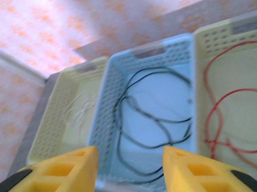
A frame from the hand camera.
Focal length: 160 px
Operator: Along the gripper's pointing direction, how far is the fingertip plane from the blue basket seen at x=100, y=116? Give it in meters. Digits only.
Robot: 0.230
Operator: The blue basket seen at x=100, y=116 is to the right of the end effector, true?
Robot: no
